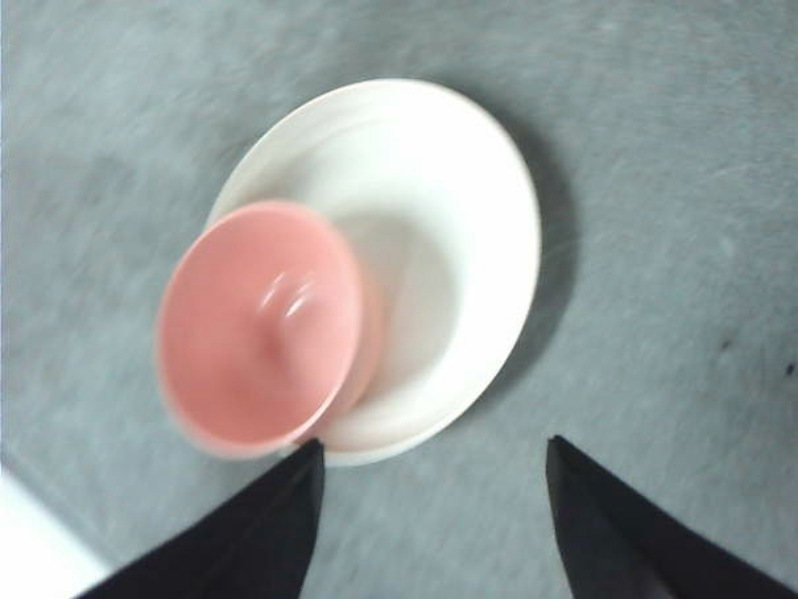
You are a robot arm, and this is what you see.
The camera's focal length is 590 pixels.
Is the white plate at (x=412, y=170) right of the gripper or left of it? Relative to the gripper, the white plate is on the left.
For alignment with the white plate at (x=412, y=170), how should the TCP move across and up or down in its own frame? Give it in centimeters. The sideways and vertical offset from the gripper's axis to the white plate at (x=412, y=170) is 1.2 cm to the left and 2.8 cm up.
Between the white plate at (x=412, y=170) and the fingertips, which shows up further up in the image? The white plate at (x=412, y=170) is further up in the image.
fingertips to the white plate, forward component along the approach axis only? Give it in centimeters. Ignoring sideways offset, the white plate is ahead of the fingertips along the tool axis by 22.6 cm.
